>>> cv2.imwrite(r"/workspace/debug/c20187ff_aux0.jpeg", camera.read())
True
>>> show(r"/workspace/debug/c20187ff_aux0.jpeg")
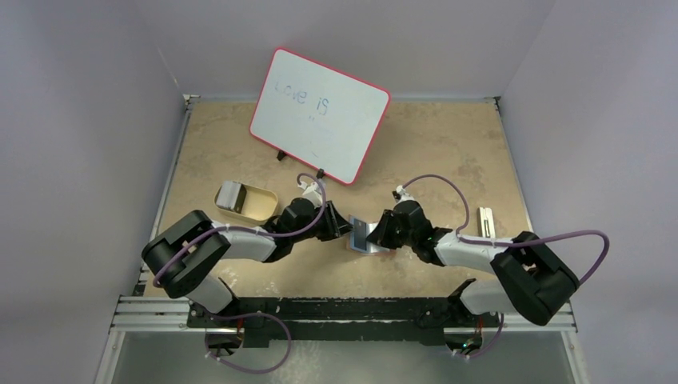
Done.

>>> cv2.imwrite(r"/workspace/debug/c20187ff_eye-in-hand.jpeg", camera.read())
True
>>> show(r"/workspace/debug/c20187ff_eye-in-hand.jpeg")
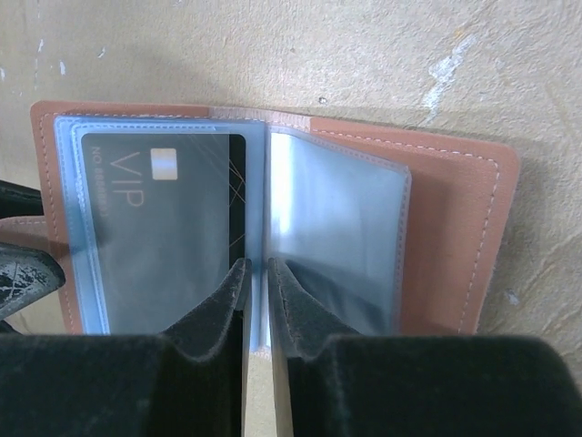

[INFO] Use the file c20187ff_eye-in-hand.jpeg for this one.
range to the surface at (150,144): 5in
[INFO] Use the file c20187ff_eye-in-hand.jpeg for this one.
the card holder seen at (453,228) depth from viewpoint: 4in
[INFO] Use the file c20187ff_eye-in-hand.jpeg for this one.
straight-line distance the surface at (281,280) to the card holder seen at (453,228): 2in
